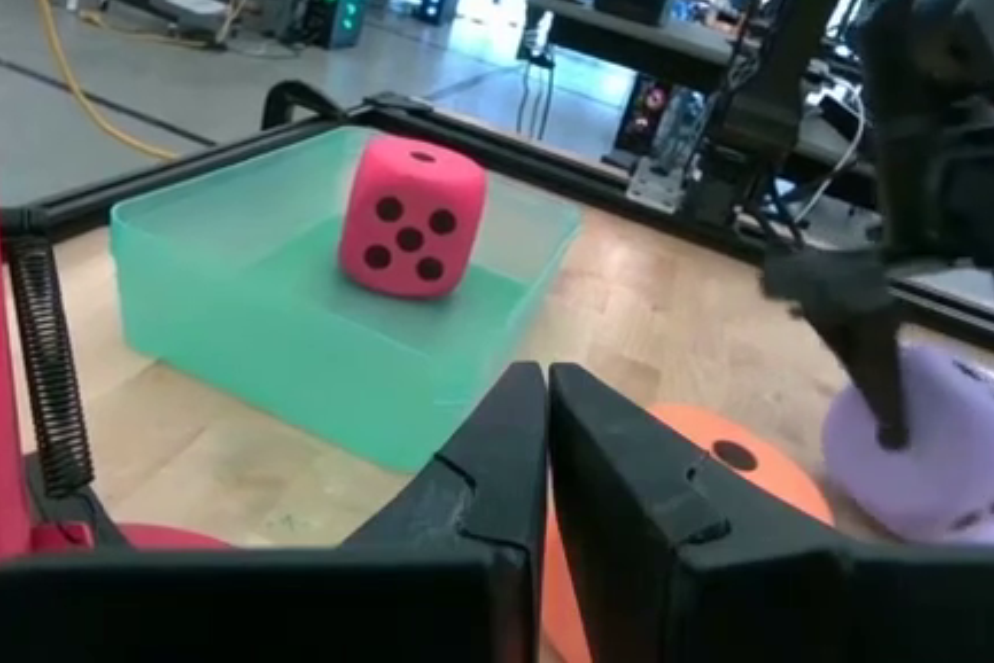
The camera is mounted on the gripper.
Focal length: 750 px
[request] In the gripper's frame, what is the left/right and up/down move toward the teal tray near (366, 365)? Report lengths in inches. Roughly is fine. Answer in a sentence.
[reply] The in-plane displacement from the gripper axis to the teal tray near (366, 365) amounts to 2 in to the left and 4 in down.
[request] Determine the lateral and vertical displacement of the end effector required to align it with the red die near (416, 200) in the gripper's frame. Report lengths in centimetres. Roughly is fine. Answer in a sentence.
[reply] The sideways and vertical offset from the gripper's axis to the red die near (416, 200) is 5 cm to the left and 6 cm down.
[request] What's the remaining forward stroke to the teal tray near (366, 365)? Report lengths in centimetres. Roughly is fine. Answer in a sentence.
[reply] In the pointing direction, the distance still to close between the jaws and the teal tray near (366, 365) is 18 cm.
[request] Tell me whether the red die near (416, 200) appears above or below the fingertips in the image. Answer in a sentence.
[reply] In the image, the red die near (416, 200) is above the fingertips.
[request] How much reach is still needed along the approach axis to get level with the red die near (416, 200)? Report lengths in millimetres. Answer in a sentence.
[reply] The remaining forward travel before the fingers are even with the red die near (416, 200) is 331 mm.
